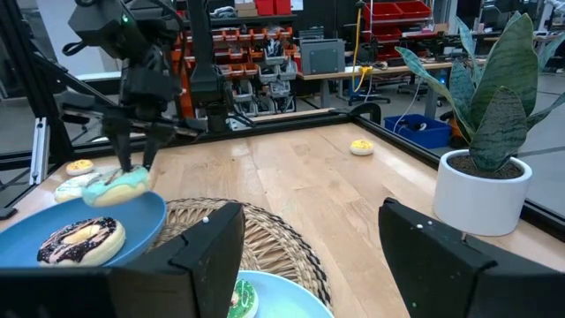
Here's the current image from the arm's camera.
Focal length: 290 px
In image coordinates, the gripper lies on the following side of the light blue plate near (139,213): right.
direction to move the plant pot near (478,202) to reach the light blue plate near (139,213), left or right: left
